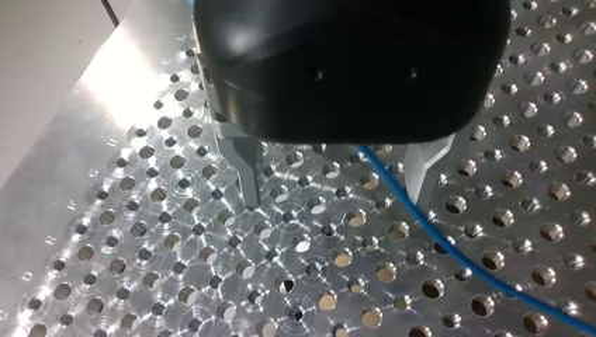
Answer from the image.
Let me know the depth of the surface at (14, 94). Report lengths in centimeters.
approx. 123.2 cm
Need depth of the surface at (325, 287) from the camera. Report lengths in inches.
approx. 7.4 in
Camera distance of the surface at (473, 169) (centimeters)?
approx. 20.2 cm
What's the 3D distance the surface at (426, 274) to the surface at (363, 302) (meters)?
approx. 0.030 m
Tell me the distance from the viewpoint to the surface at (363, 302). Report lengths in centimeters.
approx. 18.2 cm
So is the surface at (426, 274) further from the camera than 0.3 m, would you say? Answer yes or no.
no
